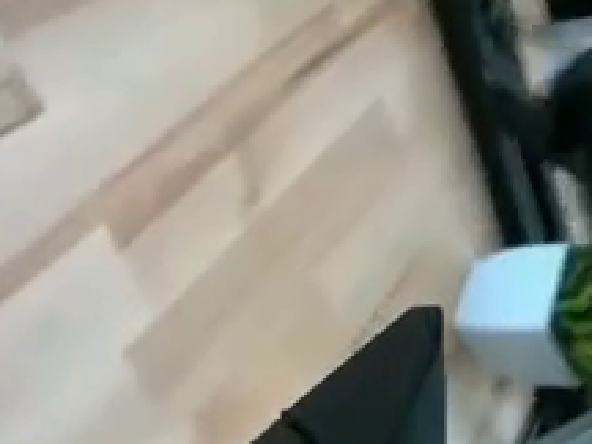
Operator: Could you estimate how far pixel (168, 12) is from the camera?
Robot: Around 0.370 m.
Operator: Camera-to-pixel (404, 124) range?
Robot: Around 0.507 m.
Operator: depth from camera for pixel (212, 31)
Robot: Around 0.387 m.
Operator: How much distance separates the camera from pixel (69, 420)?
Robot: Around 0.325 m.
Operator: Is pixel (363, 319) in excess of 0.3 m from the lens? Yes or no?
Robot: Yes.
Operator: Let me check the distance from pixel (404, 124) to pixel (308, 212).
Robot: Around 0.104 m.
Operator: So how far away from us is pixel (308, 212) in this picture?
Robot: Around 0.435 m.
